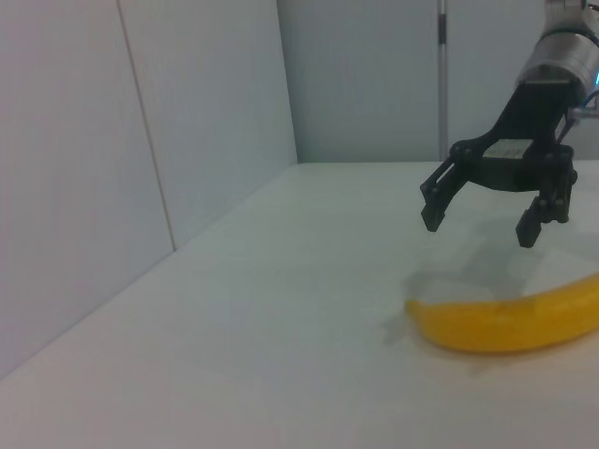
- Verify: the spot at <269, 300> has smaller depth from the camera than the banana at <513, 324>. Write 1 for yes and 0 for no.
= 0
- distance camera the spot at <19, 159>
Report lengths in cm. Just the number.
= 48.3
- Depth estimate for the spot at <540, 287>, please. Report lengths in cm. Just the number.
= 50.8
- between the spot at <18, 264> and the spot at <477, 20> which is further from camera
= spot at <477, 20>
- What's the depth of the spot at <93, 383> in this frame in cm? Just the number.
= 46.3
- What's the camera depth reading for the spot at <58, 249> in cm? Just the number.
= 52.6
